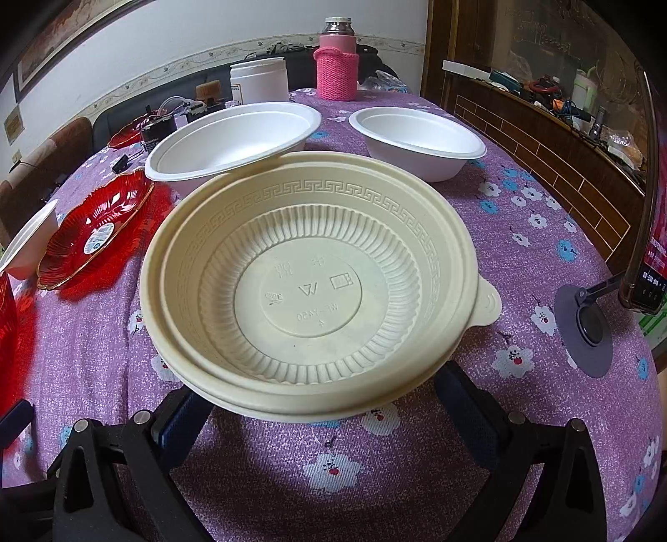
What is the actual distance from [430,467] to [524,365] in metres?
0.080

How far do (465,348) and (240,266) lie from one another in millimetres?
134

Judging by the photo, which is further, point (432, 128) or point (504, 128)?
point (504, 128)

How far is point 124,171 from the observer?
277 mm

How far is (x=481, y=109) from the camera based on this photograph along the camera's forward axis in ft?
2.435

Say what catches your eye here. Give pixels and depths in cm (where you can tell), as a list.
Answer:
- stand (592, 327)
- cream ribbed bowl (309, 288): 13.9 cm

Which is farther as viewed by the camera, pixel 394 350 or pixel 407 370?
pixel 394 350

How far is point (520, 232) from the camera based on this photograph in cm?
17.9

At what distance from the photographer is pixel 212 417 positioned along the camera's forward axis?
0.098 meters

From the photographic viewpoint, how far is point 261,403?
0.062 meters

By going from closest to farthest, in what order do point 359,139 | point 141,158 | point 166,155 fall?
point 166,155, point 359,139, point 141,158

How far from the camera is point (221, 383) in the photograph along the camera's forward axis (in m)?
0.066

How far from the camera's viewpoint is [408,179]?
0.128m

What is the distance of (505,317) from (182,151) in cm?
29.7

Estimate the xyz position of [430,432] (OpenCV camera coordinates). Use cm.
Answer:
(4.6, 6.5, 9.5)

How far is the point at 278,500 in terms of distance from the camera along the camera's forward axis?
3.06 inches

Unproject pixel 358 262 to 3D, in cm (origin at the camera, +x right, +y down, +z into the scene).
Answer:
(1.7, -1.5, 14.8)

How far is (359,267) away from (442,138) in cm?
20.3
